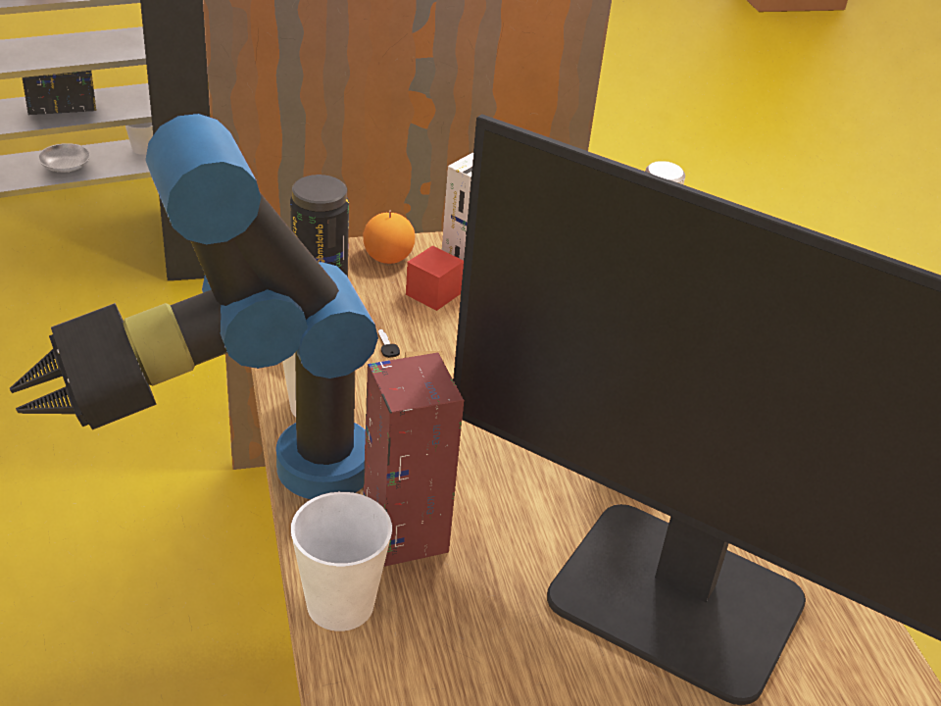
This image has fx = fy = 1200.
Q1. I'd like the distance from the camera to the cup seen at x=340, y=541.
A1. 3.7 feet

Q2. In this image, which is closer: the box seen at x=413, y=452 or the key seen at x=387, y=346?
A2. The box

Q3. quick check: pixel x=883, y=83 or pixel x=190, y=277 closer to cam?
A3. Pixel x=190, y=277

